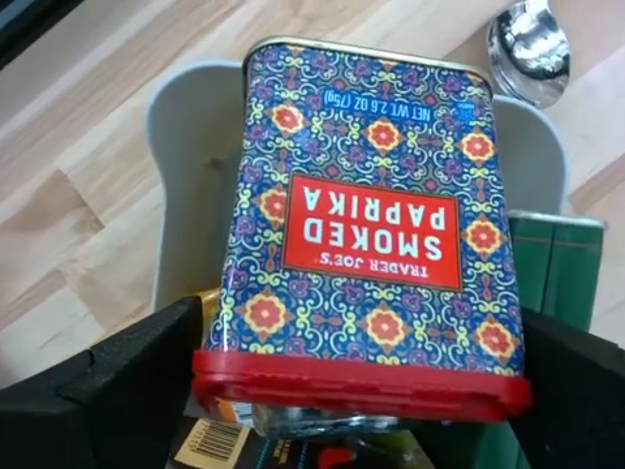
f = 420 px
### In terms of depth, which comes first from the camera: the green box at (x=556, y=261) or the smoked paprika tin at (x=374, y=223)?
The smoked paprika tin.

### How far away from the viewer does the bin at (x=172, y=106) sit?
About 5.6 inches.

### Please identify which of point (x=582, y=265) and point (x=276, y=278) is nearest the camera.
Point (x=276, y=278).

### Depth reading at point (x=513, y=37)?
About 7.8 inches.

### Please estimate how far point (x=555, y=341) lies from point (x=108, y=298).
About 8.3 inches.

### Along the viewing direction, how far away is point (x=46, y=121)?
About 8.4 inches.

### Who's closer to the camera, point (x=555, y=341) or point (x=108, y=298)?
Point (x=555, y=341).

